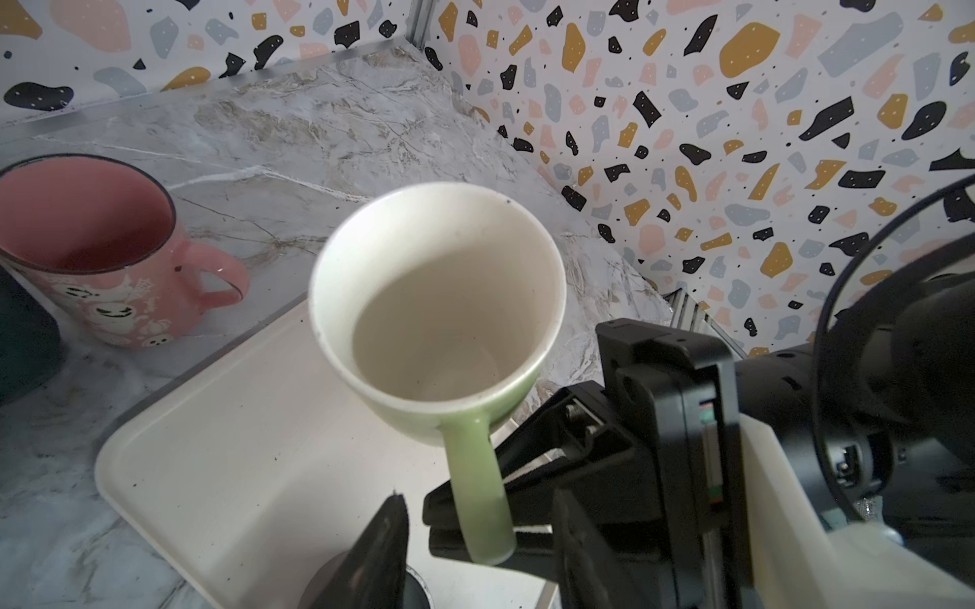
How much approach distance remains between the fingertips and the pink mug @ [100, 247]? roughly 7.9 in
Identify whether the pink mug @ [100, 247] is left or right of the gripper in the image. left
